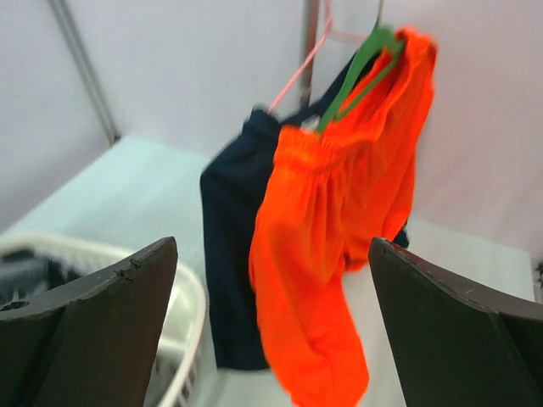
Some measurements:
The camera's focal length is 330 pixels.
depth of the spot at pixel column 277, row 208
Roughly 12.3 in

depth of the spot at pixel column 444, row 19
Roughly 19.3 in

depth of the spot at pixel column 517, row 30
Roughly 18.3 in

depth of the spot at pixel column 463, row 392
Roughly 3.0 in

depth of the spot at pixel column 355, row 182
Roughly 16.7 in

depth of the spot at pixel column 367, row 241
Roughly 23.8 in

